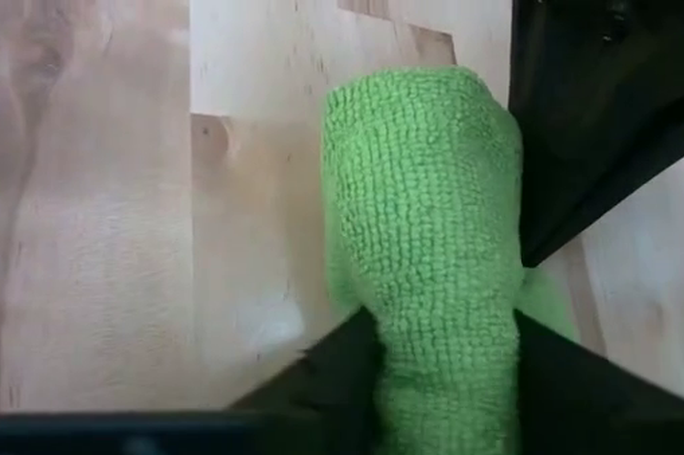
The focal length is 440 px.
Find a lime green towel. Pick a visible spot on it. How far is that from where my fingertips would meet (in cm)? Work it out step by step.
Where the fingertips would meet: at (438, 321), depth: about 11.0 cm
Lime green towel: at (422, 169), depth: about 8.9 cm
Forward = object depth - fingertip depth = 8.9 - 11.0 = -2.1 cm
Right of the fingertips: about -0.5 cm
Down from the fingertips: about -3.4 cm
Total distance = sqrt(forward^2 + right^2 + down^2) = sqrt((-2.1)^2 + (-0.5)^2 + (-3.4)^2) = 4.0 cm
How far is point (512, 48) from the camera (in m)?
0.121
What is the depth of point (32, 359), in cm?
8.6
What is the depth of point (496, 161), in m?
0.099
